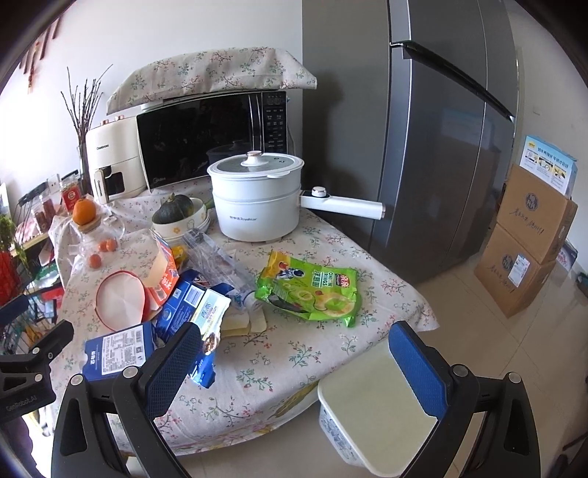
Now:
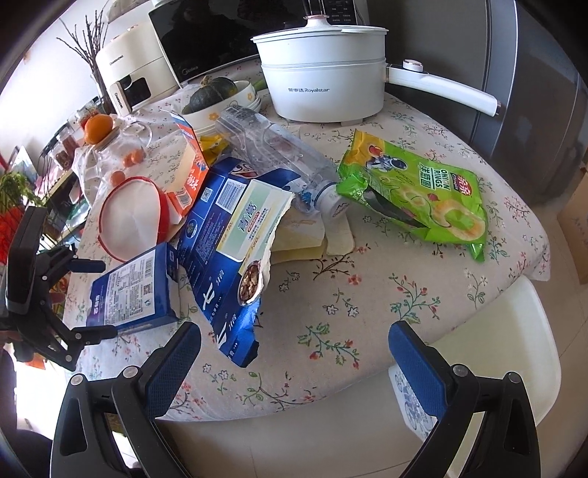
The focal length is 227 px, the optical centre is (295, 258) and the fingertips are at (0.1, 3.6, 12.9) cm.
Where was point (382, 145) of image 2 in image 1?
[288, 261]
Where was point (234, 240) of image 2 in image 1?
[198, 322]
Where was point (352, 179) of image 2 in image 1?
[263, 289]
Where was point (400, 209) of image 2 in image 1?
[292, 304]
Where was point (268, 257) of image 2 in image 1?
[218, 331]
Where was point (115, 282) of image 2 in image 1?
[110, 343]
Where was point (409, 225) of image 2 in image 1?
[296, 312]
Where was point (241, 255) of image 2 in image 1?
[203, 330]
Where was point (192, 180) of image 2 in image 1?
[166, 282]
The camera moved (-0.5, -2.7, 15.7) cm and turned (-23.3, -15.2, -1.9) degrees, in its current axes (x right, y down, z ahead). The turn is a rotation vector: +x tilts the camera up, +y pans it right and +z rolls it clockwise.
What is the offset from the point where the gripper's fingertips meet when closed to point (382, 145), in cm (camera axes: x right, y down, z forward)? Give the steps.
In image 1: (288, 261)
Lens distortion: too large to triangulate
Depth by eye: about 24.8 cm
Right of the camera: about 11.0 cm
Down from the camera: about -14.4 cm
From the fingertips = (right, down, depth) - fingertips = (11.0, -14.4, 24.8) - (0.1, 3.6, 12.9) = (10.9, -18.0, 11.9) cm
Between the fingers? no
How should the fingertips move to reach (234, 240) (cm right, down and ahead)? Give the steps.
In image 1: (198, 322)
Lens distortion: too large to triangulate
Depth by eye: about 18.2 cm
Right of the camera: about -5.1 cm
Down from the camera: about -1.5 cm
From the fingertips = (right, down, depth) - fingertips = (-5.1, -1.5, 18.2) - (0.1, 3.6, 12.9) = (-5.2, -5.1, 5.3) cm
Between the fingers? no
